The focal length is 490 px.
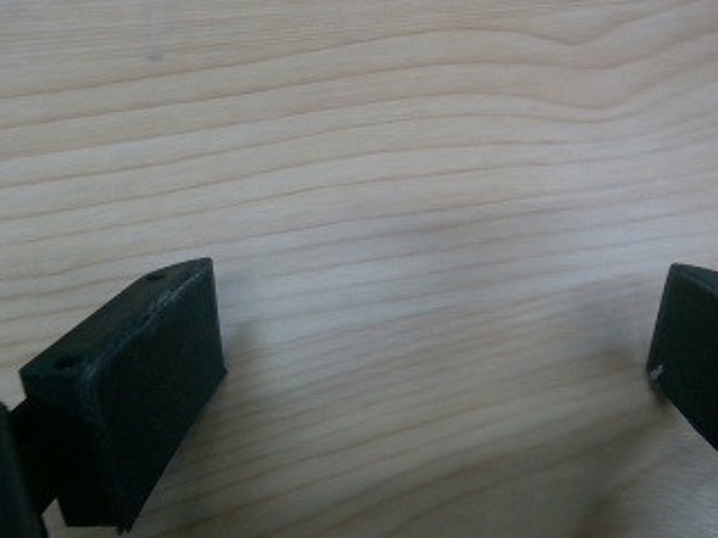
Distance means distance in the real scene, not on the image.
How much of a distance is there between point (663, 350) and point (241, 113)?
116 millimetres

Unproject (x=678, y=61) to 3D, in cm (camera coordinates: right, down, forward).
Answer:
(9.2, -6.0, 13.4)

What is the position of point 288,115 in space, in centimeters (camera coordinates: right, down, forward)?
(-1.9, -4.2, 13.3)

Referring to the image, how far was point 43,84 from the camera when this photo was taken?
0.470ft

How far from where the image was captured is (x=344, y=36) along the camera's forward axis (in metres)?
0.14

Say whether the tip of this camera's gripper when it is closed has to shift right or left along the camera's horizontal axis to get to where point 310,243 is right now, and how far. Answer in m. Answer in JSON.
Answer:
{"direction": "left", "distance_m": 0.028}

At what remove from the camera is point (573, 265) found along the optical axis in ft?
0.36

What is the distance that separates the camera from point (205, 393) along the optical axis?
94mm

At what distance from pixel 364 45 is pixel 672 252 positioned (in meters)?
0.10

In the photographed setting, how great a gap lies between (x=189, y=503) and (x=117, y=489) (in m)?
0.03

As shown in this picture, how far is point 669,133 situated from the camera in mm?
123

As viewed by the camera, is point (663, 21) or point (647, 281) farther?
point (663, 21)

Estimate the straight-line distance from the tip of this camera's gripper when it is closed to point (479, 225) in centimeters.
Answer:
2.2

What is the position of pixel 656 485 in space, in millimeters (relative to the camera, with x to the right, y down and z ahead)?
(58, 42, 91)

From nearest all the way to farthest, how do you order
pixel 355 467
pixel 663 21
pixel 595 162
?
pixel 355 467, pixel 595 162, pixel 663 21

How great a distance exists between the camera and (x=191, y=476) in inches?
3.81

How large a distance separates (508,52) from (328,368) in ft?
0.34

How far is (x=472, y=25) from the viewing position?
0.474 ft

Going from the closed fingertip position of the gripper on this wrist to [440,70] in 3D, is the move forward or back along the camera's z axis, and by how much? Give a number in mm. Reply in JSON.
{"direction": "forward", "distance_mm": 25}

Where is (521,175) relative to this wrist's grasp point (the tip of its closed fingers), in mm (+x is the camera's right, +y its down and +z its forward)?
(24, -31, 8)

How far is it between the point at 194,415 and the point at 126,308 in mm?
24

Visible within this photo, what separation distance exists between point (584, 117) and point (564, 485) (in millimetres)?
93

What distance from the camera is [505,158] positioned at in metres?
0.12

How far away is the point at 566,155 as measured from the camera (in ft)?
0.40

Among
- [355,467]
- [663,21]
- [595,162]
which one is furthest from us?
[663,21]

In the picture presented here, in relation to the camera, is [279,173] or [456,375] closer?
[456,375]
